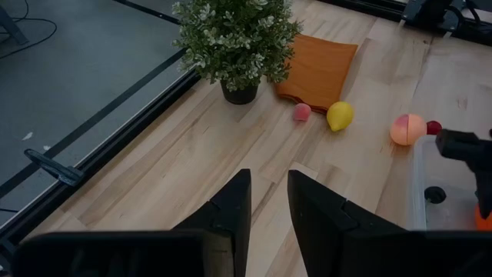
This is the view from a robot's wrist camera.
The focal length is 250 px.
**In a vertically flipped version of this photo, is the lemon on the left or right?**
right

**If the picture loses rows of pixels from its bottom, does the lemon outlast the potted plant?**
no

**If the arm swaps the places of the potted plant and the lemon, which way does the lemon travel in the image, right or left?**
left

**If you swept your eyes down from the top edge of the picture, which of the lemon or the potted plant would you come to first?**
the potted plant

